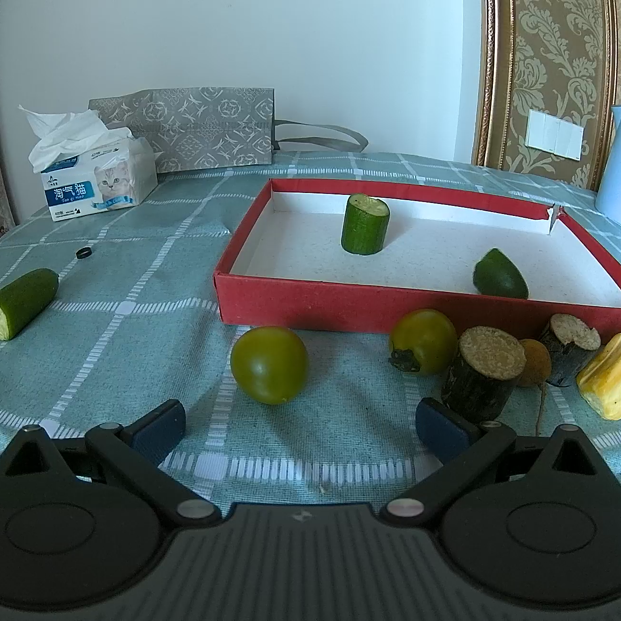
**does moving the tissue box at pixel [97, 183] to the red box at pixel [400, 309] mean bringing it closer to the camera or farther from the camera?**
closer

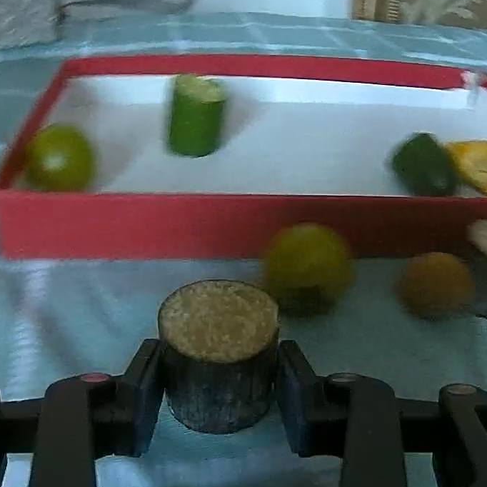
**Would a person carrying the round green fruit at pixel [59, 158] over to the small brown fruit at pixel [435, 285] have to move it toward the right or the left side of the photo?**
right

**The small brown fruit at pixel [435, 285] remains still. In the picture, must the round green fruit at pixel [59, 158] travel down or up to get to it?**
down

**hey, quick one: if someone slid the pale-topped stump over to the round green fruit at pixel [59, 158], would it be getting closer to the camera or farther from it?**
farther

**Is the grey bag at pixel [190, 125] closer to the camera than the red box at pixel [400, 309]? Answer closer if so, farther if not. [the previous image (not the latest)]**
farther

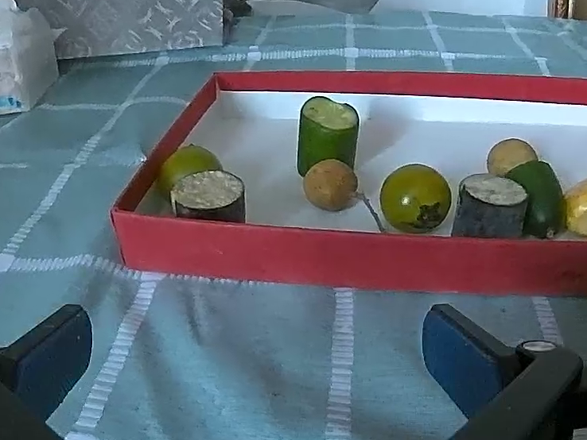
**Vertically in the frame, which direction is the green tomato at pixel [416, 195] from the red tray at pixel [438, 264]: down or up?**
up

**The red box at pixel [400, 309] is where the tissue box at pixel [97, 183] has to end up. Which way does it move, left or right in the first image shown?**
right

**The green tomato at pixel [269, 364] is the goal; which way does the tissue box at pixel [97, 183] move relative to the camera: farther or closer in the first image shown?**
closer

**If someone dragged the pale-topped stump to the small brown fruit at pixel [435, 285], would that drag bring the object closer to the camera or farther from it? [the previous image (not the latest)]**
farther

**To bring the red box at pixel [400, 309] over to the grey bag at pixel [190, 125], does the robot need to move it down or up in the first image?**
up

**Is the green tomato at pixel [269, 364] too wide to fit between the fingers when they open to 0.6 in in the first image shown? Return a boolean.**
true

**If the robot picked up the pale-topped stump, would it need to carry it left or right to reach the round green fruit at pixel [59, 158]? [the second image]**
left

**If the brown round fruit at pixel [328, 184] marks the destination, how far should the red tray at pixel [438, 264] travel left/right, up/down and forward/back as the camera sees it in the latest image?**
left by 1.6 in, up by 1.3 in, forward by 2.5 in

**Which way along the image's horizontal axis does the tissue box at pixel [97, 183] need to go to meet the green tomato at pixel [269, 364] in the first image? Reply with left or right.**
right

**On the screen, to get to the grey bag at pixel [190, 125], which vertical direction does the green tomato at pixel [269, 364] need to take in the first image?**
up

